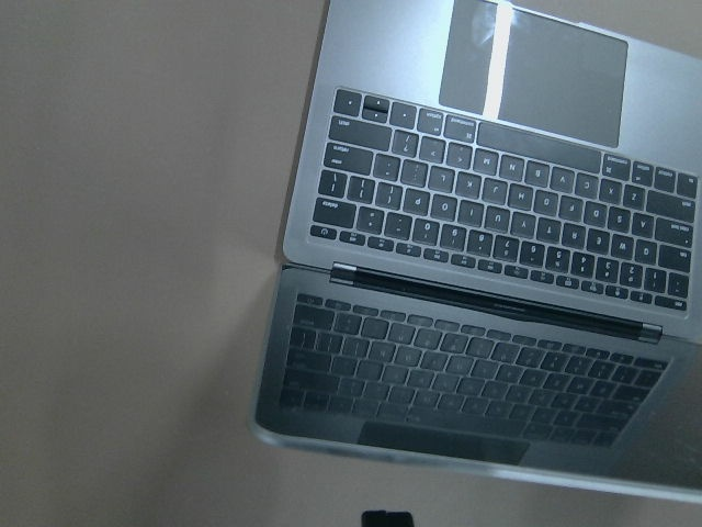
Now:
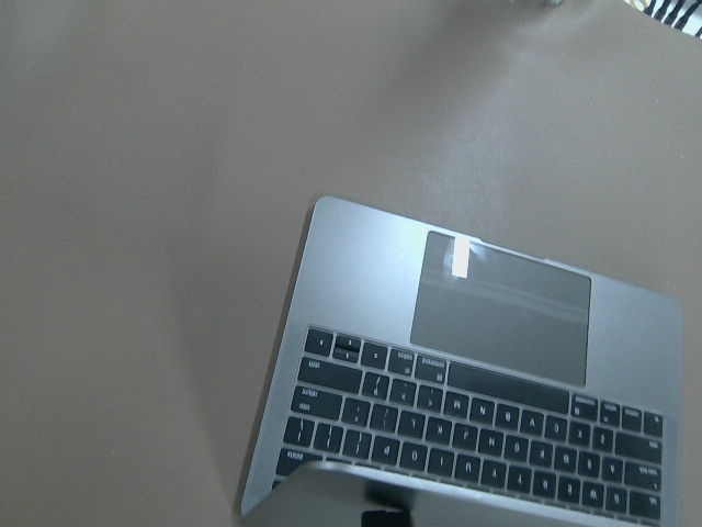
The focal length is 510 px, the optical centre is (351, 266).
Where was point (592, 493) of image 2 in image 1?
[622, 245]
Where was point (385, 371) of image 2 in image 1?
[414, 130]
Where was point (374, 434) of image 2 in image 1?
[405, 187]
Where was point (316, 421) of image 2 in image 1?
[349, 174]
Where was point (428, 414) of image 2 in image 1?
[457, 169]
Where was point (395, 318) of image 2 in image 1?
[423, 80]
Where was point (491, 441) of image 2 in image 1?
[521, 195]
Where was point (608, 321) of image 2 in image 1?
[644, 84]
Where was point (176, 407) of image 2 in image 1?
[215, 164]
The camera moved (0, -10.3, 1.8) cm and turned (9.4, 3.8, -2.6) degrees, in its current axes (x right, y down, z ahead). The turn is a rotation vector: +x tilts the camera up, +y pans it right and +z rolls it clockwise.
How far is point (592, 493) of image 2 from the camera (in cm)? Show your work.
Match in image 1: (622, 245)
Lens distortion: small
Corrected for the turn = (622, 245) rotated by (-9.4, -3.8, 2.6) degrees = (581, 340)
Disparity in y = 340 - 493 = -153 px
Pixels from centre = 340 - 266 = 74 px
Depth = (focal length · move down - pixels from centre · move ahead) / disparity = (510 · (-10.3) - 74 · 1.8) / (-153) = (-5253 - 133.2) / (-153) = -5386.2 / (-153) = 35.2 cm
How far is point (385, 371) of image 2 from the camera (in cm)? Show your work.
Match in image 1: (414, 130)
Lens distortion: small
Corrected for the turn = (414, 130) rotated by (-9.4, -3.8, 2.6) degrees = (383, 219)
Disparity in y = 219 - 371 = -152 px
Pixels from centre = 219 - 266 = -47 px
Depth = (focal length · move down - pixels from centre · move ahead) / disparity = (510 · (-10.3) - (-47) · 1.8) / (-152) = (-5253 - (-84.6)) / (-152) = -5168.4 / (-152) = 34.0 cm
